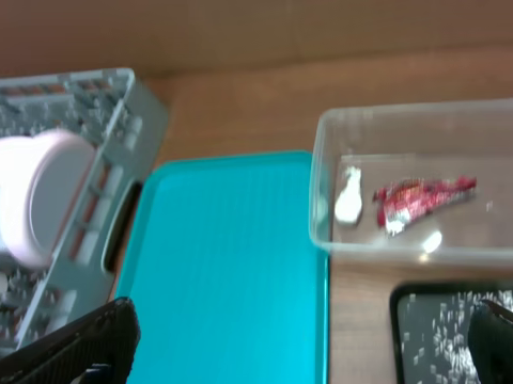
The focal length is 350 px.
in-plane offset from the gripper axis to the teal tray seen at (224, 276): left: 10.9 centimetres / down: 23.8 centimetres
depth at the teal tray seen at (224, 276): 48.2 centimetres
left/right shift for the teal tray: left: 10.9 centimetres
